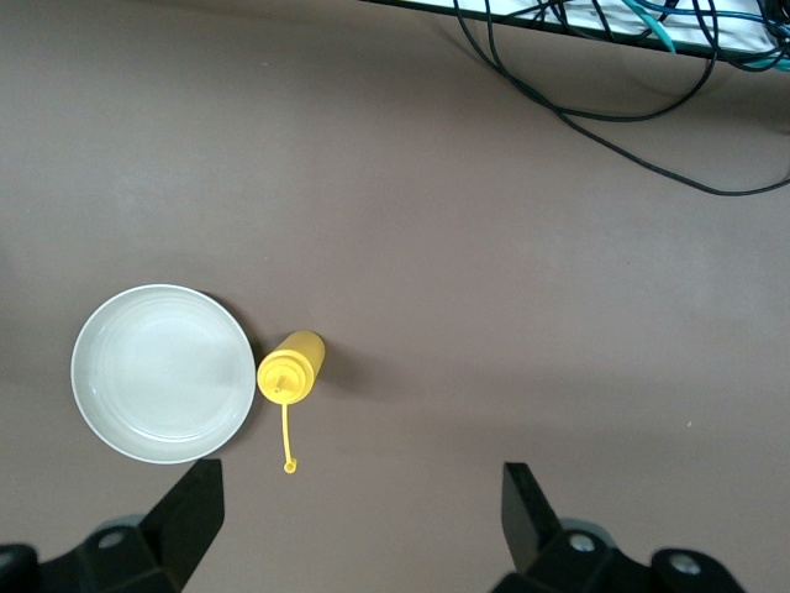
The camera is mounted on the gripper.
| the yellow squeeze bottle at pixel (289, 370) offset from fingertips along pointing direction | 23cm |
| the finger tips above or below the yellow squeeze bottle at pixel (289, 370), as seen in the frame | below |
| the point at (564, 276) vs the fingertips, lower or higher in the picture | higher |
